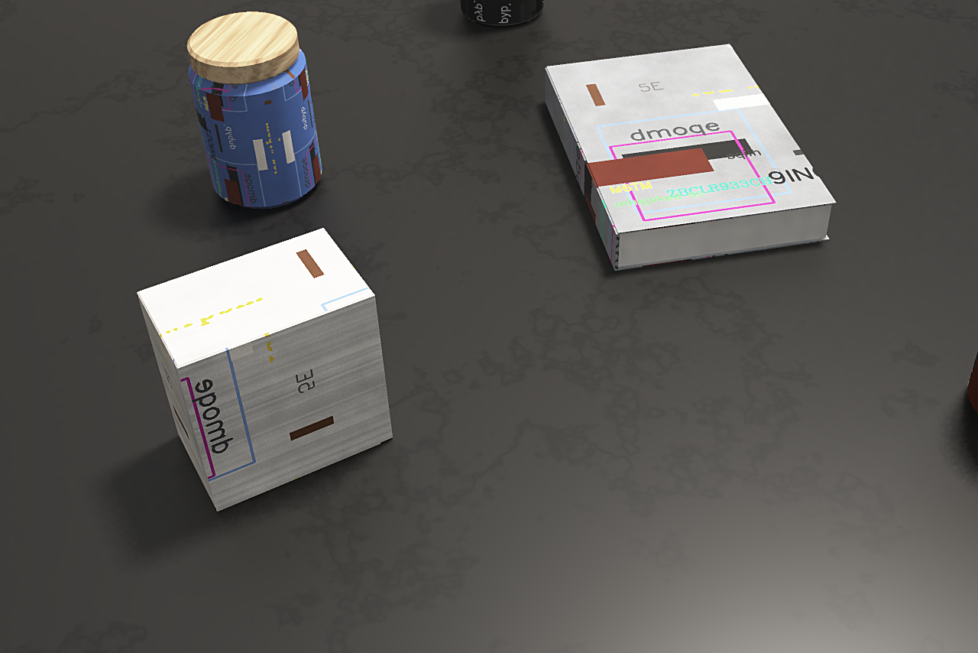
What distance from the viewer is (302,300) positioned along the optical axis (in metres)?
0.564

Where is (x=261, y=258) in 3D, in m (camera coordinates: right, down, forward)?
(-0.109, -0.033, 0.589)

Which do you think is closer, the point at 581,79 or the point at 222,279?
the point at 222,279

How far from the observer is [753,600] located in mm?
550

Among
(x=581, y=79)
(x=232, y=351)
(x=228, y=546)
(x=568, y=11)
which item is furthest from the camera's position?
(x=568, y=11)

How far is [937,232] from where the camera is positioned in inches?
29.32

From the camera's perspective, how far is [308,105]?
0.762 metres

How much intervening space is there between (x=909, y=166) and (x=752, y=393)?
24.5cm

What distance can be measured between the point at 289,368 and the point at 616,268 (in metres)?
0.239

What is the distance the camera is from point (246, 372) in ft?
1.822

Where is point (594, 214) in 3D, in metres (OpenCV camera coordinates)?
(0.066, -0.070, 0.761)

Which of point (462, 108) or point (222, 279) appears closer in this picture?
point (222, 279)

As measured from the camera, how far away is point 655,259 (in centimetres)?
73.0

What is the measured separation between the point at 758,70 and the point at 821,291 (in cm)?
25.0

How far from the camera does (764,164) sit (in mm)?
756

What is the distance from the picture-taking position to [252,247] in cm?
75.7

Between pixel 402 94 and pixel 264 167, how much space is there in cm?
16.4
